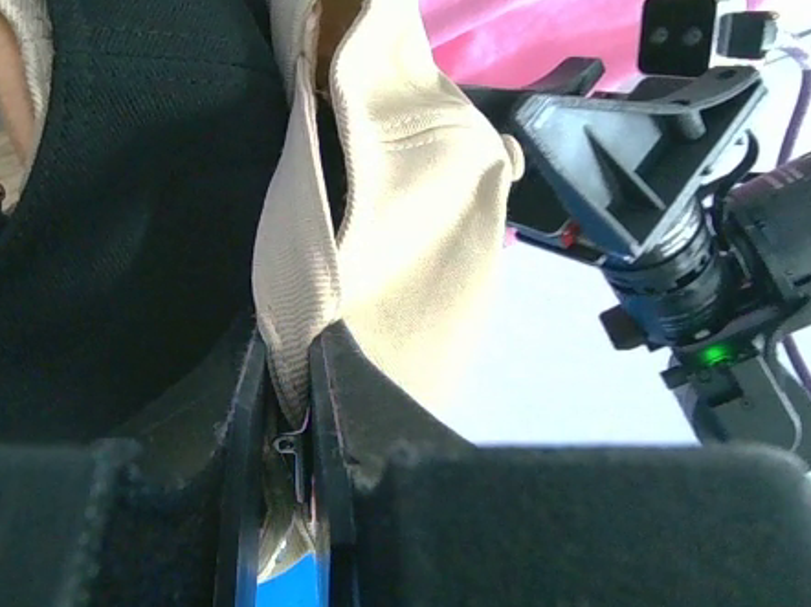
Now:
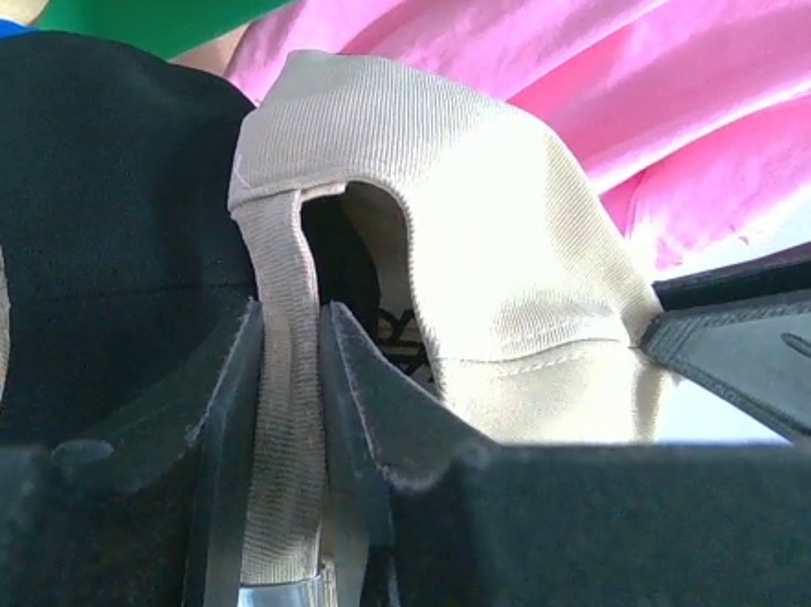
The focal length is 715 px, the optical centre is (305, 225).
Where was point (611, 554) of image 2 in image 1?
on the gripper
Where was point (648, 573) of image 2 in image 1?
on the gripper
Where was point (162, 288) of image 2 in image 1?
[216, 68]
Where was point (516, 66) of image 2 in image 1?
hidden
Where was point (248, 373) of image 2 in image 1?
on the gripper
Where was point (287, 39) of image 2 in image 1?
hidden
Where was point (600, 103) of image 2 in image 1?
hidden
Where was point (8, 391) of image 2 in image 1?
[47, 146]
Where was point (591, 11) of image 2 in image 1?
[445, 12]
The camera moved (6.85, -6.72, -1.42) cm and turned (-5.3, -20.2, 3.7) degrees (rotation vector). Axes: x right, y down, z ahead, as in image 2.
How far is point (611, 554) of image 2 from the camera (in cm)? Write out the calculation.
Match in image 1: it moves with the camera, so can't triangulate
Depth by eye ≈ 3.1 cm
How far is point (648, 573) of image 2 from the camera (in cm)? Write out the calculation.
Match in image 1: it moves with the camera, so can't triangulate
Depth by eye ≈ 3.0 cm
